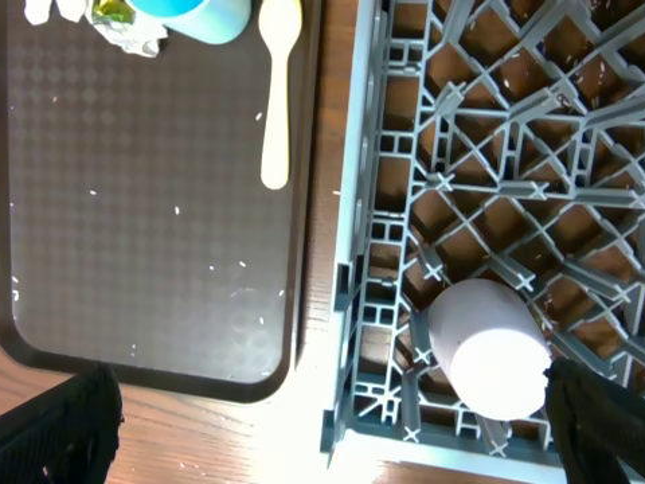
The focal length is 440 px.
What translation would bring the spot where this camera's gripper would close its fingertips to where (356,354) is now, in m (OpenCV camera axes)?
(0.028, 0.057, 0.259)

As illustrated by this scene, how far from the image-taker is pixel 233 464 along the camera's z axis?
40.7 cm

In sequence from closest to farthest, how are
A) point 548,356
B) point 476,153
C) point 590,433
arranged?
point 590,433 < point 548,356 < point 476,153

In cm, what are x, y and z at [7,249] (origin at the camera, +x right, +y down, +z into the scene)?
(-30.1, 0.7, 41.4)

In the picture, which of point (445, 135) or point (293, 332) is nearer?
point (445, 135)

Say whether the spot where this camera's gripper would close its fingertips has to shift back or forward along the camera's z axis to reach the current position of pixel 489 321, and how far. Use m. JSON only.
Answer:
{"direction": "forward", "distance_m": 0.160}

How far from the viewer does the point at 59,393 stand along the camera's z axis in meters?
0.08

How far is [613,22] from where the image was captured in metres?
0.30

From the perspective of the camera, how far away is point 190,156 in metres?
0.37

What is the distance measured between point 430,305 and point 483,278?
0.143 ft

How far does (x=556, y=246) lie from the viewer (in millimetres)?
325

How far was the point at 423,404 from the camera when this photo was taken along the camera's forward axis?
352 mm

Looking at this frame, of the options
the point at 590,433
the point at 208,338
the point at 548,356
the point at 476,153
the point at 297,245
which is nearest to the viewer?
the point at 590,433

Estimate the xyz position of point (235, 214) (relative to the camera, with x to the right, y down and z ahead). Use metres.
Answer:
(-0.073, -0.023, 0.371)

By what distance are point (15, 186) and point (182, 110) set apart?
18.1 centimetres

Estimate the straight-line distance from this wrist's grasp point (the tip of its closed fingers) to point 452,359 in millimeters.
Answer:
181

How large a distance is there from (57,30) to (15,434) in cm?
41.8

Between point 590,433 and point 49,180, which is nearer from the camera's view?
point 590,433

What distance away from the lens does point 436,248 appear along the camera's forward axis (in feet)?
1.11

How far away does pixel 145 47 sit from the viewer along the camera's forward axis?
0.35m

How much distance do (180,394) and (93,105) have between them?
0.883 ft

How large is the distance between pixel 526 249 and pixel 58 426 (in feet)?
1.06

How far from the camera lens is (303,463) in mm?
395

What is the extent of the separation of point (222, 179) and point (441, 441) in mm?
278

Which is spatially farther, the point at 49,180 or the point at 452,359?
the point at 49,180

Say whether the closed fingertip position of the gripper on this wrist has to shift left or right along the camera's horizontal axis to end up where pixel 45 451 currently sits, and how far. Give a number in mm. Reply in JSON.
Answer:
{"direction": "left", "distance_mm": 48}

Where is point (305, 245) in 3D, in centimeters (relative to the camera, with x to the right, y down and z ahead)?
(-1.4, 0.3, 36.5)
